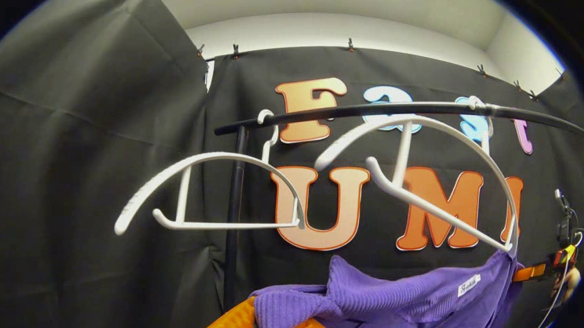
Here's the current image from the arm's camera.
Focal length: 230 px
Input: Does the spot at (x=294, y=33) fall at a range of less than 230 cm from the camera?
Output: yes
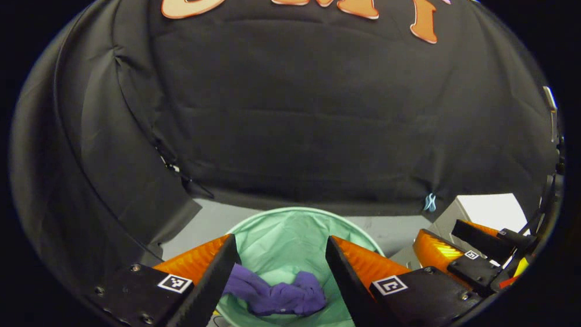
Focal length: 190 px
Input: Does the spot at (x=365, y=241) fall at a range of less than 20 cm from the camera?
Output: no
